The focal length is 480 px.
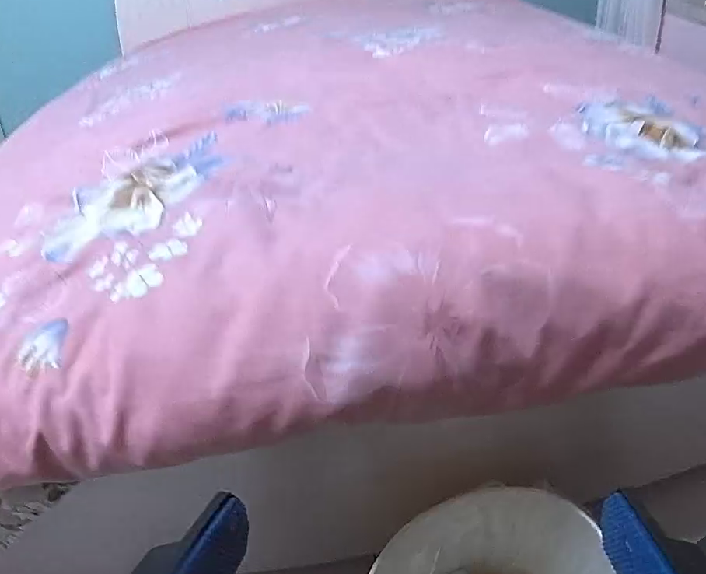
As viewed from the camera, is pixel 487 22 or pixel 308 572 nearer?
pixel 308 572

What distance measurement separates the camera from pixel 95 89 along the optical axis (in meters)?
1.250

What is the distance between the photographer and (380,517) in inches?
21.39

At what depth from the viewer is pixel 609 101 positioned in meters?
0.553

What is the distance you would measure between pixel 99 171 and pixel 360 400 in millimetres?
509

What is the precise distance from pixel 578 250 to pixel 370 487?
34.3 centimetres

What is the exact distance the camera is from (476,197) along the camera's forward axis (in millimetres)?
329

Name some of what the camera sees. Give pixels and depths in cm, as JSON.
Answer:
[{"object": "pink quilt", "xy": [423, 286], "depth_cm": 27.4}, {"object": "big bed", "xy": [344, 225], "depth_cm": 32.1}]

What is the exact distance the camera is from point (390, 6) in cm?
153.7

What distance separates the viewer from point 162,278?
31.5 cm

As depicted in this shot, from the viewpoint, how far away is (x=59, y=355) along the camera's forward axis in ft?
0.947

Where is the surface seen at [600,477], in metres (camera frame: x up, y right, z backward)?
(-0.267, 0.354, -0.578)

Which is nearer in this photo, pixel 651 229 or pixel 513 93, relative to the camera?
pixel 651 229

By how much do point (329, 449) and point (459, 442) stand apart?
0.442ft

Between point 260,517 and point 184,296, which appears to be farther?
point 260,517

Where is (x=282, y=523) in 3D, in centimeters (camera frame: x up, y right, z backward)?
(-27.7, -9.3, -51.9)

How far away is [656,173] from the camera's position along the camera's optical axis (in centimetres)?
35.6

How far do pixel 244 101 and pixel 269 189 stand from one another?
0.342 meters
